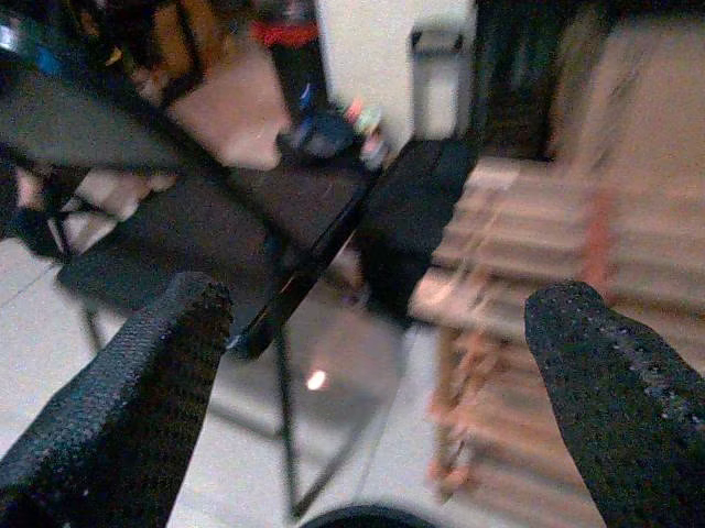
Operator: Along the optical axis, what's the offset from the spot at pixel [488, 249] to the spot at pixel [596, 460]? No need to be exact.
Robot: Approx. -34 centimeters
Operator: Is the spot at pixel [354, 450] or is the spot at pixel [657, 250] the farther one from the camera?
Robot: The spot at pixel [354, 450]
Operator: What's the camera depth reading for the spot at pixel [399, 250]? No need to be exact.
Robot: Approx. 82 centimeters
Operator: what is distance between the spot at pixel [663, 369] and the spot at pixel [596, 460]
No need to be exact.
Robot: Approx. 2 centimeters
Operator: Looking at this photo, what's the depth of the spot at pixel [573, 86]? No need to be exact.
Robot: Approx. 51 centimeters
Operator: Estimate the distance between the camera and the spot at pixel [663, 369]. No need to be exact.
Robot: Approx. 6 centimeters
